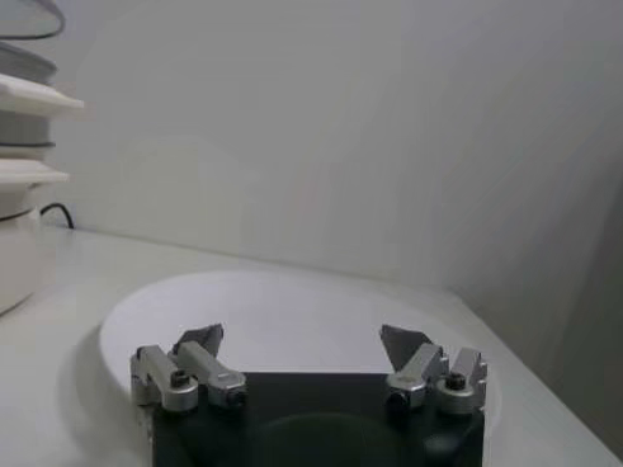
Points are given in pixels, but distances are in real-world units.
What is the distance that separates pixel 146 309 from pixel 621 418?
0.78 metres

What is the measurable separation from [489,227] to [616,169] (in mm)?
196

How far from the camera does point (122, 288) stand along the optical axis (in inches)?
17.86

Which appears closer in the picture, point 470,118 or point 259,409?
point 259,409

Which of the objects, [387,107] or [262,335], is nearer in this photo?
[262,335]

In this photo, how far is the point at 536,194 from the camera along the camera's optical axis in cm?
64.8

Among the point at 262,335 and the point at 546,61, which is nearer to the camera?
the point at 262,335

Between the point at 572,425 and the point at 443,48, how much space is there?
49.5cm

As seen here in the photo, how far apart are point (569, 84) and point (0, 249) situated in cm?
72.1

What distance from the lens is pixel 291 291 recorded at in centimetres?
47.6

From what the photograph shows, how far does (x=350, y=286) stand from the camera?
61.8 centimetres

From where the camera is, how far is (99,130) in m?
0.64

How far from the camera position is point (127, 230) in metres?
0.66

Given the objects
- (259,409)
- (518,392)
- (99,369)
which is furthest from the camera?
(518,392)

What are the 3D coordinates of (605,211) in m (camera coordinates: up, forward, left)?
(0.033, 0.652, -0.442)

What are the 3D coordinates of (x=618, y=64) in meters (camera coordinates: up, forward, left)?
(0.238, 0.611, -0.430)

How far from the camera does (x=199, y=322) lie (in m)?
0.38

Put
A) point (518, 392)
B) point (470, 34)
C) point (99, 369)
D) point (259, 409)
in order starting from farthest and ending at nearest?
point (470, 34) → point (518, 392) → point (99, 369) → point (259, 409)

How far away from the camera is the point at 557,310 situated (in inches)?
26.89

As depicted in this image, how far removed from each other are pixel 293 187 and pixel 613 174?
1.557ft

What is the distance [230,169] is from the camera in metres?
0.64

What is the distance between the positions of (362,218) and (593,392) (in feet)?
1.58

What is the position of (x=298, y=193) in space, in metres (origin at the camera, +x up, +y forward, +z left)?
(0.062, 0.649, 0.021)
